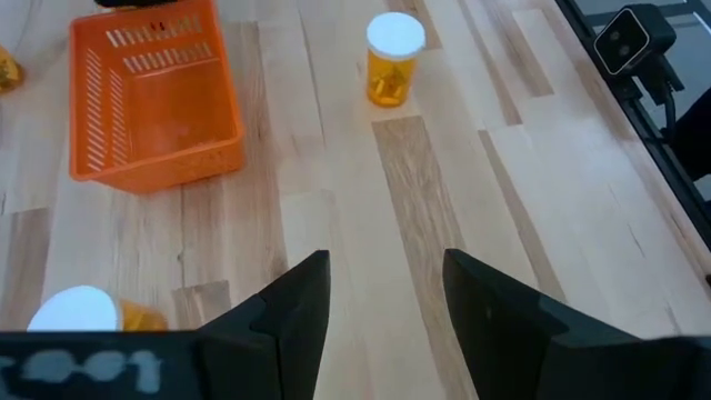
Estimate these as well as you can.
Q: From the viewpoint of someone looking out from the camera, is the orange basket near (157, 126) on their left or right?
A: Left
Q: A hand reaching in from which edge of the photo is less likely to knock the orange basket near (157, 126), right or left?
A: Right
